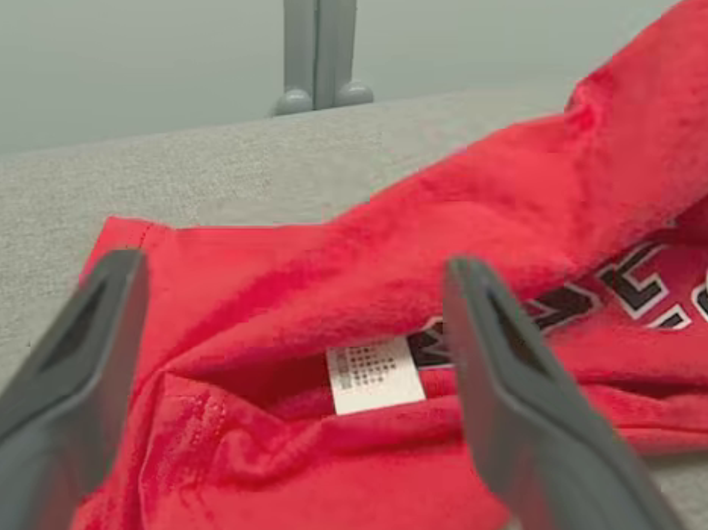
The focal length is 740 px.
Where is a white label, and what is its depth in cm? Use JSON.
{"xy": [378, 376], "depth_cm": 20.7}
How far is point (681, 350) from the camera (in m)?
0.224
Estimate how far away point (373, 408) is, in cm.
20.0
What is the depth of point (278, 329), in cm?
20.2
